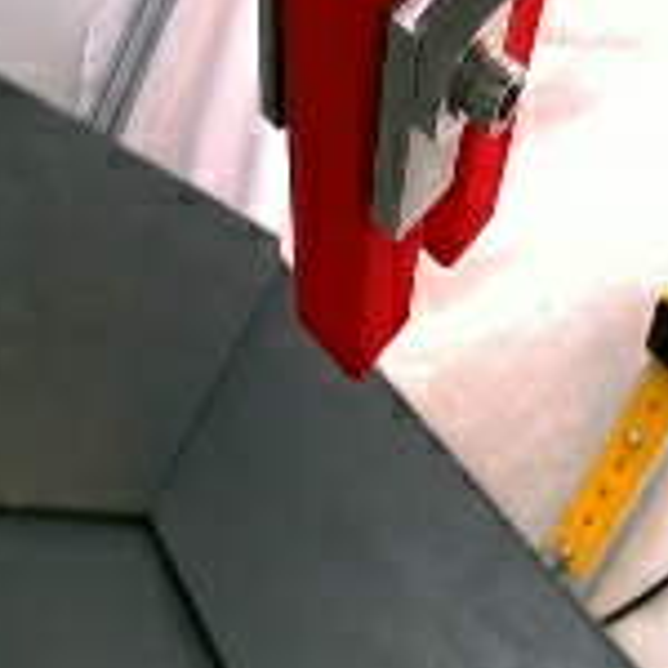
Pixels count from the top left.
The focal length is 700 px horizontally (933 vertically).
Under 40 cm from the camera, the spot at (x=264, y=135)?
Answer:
Nope.
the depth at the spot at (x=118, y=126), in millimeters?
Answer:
Depth: 971 mm.
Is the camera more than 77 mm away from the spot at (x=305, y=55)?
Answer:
Yep.
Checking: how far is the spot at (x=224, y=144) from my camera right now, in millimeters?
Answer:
Looks like 874 mm.
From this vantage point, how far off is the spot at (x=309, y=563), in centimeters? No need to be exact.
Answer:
Somewhere near 49 cm.
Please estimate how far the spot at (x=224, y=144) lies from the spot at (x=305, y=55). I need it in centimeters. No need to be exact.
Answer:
Just about 77 cm.
